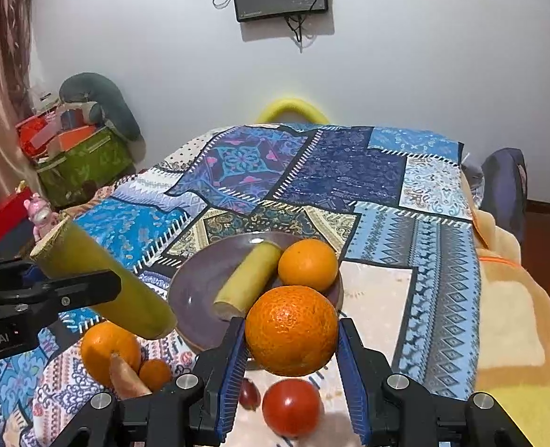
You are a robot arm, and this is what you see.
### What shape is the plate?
round

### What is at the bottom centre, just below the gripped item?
a shiny red tomato

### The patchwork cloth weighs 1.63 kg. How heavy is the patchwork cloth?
The patchwork cloth weighs 1.63 kg.

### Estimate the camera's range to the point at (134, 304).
172 millimetres.

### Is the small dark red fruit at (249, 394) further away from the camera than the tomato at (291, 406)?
yes

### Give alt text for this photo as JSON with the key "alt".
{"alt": "A black gripper holds an orange fruit above a patchwork cloth with a plate and other produce on it."}

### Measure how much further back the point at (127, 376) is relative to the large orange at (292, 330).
Around 100 millimetres, I think.

